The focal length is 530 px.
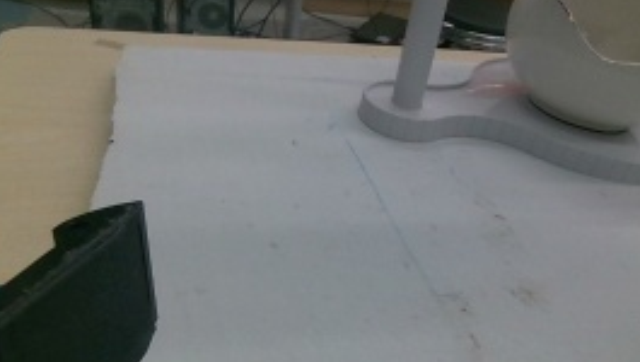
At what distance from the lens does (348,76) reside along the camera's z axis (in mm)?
403

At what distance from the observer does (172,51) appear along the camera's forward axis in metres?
0.397

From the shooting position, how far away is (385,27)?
6.790 feet

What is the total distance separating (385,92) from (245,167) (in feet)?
0.391

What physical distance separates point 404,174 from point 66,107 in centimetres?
22.2

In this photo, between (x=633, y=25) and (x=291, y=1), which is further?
(x=291, y=1)

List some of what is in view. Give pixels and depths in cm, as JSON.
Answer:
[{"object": "cracked eggshell", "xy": [617, 37], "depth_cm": 37.4}]

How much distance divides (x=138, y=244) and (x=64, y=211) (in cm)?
21.1

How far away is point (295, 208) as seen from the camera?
0.258m

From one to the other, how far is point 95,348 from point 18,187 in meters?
0.244

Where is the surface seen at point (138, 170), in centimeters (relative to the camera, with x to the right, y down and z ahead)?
(-9.0, -0.5, 26.8)

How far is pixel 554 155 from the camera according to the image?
1.083 ft

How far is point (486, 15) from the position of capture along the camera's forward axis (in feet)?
4.414

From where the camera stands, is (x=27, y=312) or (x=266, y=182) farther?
(x=266, y=182)

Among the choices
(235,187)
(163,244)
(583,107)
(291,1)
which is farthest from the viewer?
(291,1)

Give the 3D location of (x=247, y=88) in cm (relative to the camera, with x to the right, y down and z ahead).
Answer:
(-4.8, -6.3, 36.1)

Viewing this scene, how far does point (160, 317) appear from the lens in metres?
0.195

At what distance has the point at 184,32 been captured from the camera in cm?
173.4
